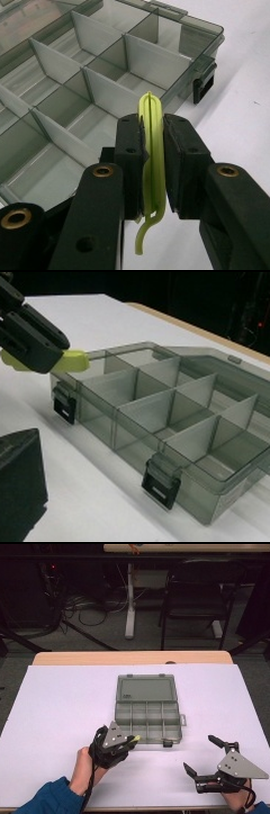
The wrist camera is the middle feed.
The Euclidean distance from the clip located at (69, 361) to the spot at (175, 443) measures 0.092 m.
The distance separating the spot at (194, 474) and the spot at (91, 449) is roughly 0.099 m.
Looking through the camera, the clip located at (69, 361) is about 0.224 m away.
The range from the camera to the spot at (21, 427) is 0.272 m.
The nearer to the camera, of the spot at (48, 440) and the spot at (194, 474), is the spot at (194, 474).
